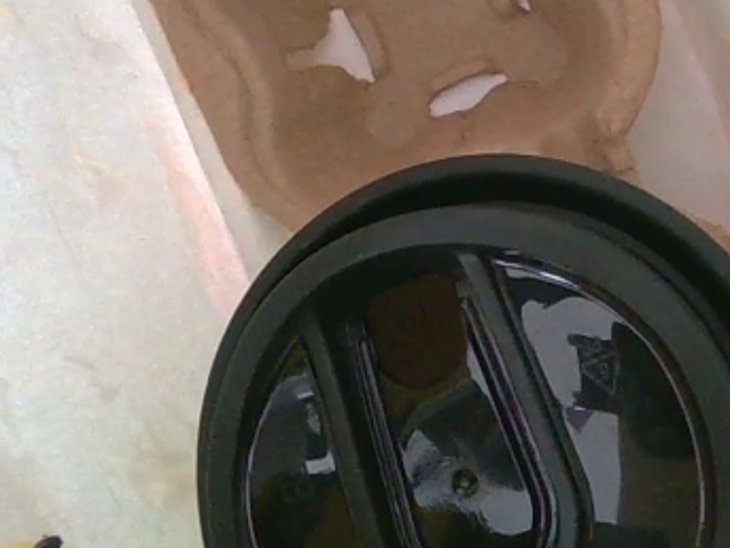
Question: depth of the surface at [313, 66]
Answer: 22 cm

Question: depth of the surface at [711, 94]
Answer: 21 cm

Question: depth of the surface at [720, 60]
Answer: 21 cm

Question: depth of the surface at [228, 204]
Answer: 25 cm

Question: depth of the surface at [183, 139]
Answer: 25 cm

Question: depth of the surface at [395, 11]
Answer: 22 cm

